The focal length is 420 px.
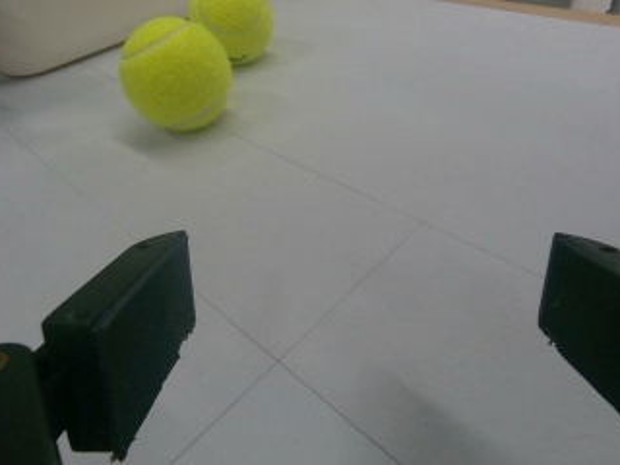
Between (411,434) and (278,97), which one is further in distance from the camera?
(278,97)

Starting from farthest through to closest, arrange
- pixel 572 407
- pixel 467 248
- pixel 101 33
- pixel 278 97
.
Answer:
pixel 101 33 > pixel 278 97 > pixel 467 248 > pixel 572 407

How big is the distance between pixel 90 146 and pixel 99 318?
255 millimetres

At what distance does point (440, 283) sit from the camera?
16.8 cm

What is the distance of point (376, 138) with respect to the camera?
25.2 centimetres

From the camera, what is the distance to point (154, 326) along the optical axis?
0.253 ft

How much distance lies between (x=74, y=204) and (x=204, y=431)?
0.518 feet

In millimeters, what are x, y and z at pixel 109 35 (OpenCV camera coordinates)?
(-186, -183, 397)

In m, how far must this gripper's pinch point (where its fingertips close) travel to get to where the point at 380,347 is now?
0.05

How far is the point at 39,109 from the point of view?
33.0 cm

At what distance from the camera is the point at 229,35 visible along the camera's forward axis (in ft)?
1.06

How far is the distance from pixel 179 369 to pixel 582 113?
0.26 m

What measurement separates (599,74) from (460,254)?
0.686ft

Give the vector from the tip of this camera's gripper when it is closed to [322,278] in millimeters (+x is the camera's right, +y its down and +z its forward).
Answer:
(-8, 13, 65)

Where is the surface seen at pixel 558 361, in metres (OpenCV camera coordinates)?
(0.085, 0.044, 0.139)

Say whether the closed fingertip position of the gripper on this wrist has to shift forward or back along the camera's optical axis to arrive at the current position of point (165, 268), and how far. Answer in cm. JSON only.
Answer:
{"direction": "back", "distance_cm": 3.0}

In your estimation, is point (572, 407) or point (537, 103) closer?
point (572, 407)

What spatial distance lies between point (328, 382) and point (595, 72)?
0.29 m

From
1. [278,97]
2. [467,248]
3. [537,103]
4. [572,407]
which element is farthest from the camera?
[278,97]

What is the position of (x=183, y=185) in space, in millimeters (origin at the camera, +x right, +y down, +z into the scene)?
(-70, -26, 237)

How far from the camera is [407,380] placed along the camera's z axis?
14.0cm

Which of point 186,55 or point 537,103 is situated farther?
point 537,103

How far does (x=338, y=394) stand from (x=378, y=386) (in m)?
0.01

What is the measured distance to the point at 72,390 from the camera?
0.210 ft

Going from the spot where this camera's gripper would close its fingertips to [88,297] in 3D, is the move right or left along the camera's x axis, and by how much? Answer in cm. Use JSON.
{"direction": "left", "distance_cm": 4.9}

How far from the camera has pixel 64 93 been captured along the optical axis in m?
0.35

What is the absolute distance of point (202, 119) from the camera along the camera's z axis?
0.26 meters
